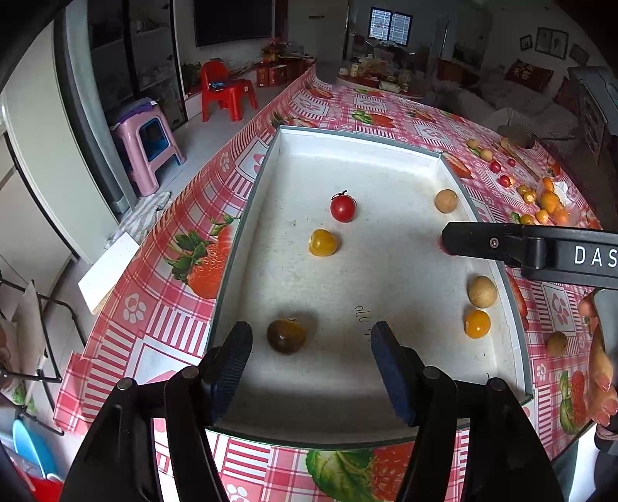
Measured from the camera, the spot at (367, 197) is 23 cm away.
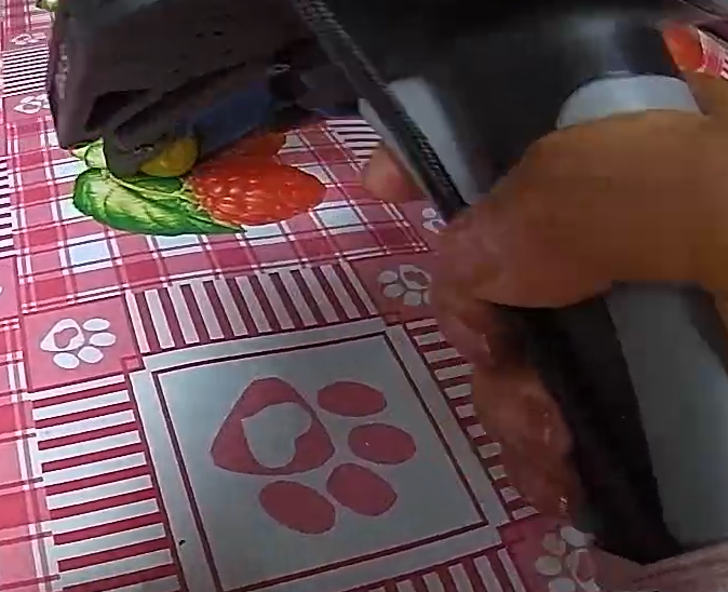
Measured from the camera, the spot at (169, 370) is 16 cm away.
